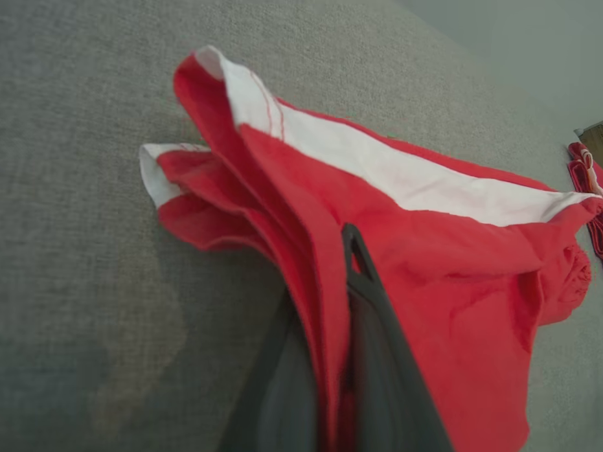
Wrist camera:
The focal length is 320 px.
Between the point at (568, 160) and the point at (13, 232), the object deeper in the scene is the point at (568, 160).
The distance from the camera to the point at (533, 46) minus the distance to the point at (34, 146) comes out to forty-eight centimetres.
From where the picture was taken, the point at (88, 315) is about ten centimetres away.
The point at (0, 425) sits nine centimetres from the camera.
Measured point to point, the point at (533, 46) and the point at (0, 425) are eighty-five centimetres apart.
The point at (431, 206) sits eighteen centimetres from the camera.
